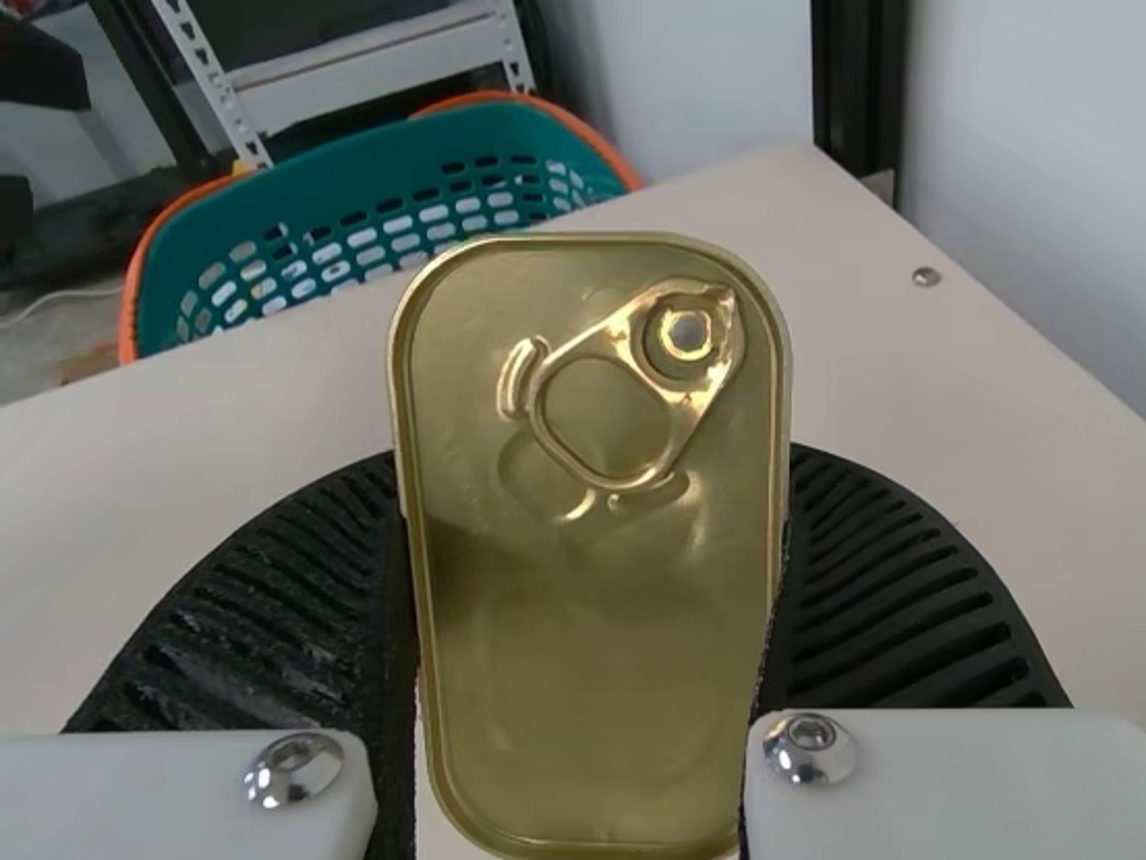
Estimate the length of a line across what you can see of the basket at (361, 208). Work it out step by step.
Physical span ≈ 37.3 cm
Edge pixels: (125, 290), (589, 128)
Span in the image = √((589 - 125)² + (290 - 128)²) = 491 px
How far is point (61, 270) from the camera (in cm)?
180.9
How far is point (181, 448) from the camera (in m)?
0.428
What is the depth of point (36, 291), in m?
1.841
